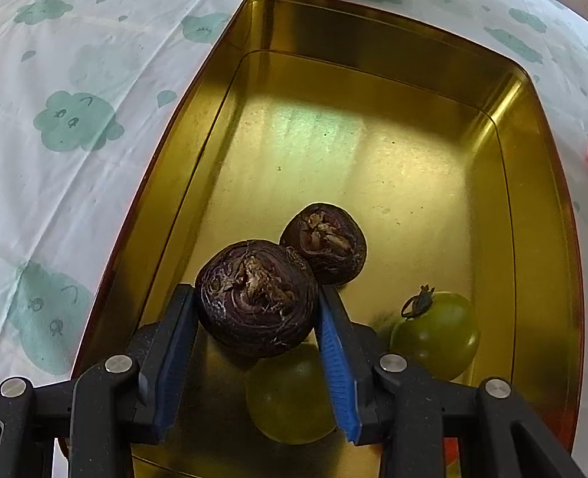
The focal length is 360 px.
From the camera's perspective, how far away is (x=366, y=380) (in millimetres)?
77

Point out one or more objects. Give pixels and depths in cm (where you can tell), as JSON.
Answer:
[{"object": "water chestnut", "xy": [257, 300]}, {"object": "gold tin", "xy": [548, 249], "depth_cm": 14.5}]

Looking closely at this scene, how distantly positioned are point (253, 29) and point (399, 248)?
5.73 inches

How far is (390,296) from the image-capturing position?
159 mm

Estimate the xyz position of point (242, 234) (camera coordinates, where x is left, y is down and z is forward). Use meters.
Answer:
(0.023, -0.002, 0.161)

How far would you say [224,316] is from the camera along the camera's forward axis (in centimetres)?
10.6

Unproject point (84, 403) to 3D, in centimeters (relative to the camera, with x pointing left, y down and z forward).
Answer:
(4.2, 3.6, 6.1)

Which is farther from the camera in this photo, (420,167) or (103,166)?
(420,167)

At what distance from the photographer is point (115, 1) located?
0.226 metres

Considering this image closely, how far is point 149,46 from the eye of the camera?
0.205 meters

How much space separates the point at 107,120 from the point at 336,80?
0.456 ft

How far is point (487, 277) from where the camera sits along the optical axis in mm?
169

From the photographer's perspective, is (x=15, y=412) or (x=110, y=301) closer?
(x=15, y=412)

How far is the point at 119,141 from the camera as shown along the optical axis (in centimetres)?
17.3

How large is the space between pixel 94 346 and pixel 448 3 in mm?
391

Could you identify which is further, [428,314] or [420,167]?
[420,167]

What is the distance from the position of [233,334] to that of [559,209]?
0.153 metres

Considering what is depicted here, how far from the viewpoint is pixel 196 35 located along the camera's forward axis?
21.4cm
